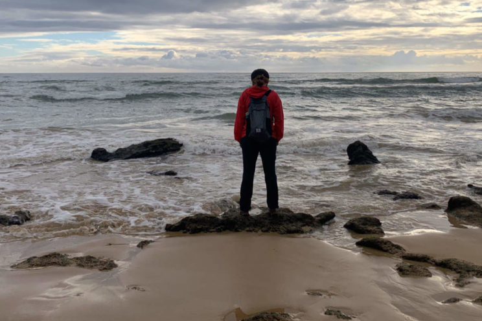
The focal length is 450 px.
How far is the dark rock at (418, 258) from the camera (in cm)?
454.3
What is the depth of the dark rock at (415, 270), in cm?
417.6
